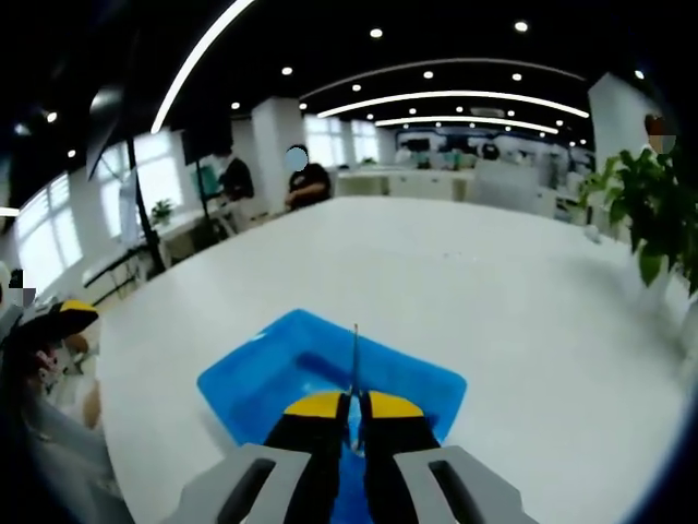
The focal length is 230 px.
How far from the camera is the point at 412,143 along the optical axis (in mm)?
4346

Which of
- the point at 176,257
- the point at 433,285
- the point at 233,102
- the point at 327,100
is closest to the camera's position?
the point at 433,285

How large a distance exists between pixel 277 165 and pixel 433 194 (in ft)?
8.108

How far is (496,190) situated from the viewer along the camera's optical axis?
1.131 meters

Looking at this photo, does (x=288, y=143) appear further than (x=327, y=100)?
No

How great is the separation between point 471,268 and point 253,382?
36.8cm

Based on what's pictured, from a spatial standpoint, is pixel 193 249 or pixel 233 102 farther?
pixel 233 102

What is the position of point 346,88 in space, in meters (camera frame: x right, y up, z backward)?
(-0.110, 3.563, -3.234)

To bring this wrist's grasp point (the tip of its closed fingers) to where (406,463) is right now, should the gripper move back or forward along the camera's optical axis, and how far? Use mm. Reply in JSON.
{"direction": "back", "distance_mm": 79}

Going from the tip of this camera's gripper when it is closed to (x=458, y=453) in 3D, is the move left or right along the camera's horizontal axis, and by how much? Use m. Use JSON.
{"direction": "right", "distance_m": 0.027}

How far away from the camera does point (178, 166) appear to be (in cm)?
263.2

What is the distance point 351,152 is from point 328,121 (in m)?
0.957

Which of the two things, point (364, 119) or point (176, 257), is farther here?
point (364, 119)

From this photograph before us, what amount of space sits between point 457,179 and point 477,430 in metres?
2.551

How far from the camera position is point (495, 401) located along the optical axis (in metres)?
0.155

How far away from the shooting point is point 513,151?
3.495 m

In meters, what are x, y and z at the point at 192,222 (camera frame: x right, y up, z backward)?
(-1.363, 0.490, -1.589)

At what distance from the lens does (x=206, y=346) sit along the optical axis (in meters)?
0.255

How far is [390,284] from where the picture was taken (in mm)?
348

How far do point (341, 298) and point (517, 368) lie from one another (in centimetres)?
24.5

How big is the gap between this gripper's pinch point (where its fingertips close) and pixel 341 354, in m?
0.071

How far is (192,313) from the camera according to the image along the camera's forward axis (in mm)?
327

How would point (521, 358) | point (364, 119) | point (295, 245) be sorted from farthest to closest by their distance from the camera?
1. point (364, 119)
2. point (295, 245)
3. point (521, 358)

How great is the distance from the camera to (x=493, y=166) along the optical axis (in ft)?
3.624

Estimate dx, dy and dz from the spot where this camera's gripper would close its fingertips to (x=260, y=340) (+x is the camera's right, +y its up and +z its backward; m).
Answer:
(-0.086, 0.008, -0.065)

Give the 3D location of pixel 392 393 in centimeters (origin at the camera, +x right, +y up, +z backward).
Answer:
(3.3, -9.4, -17.2)

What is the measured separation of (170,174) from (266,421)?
414.7 centimetres
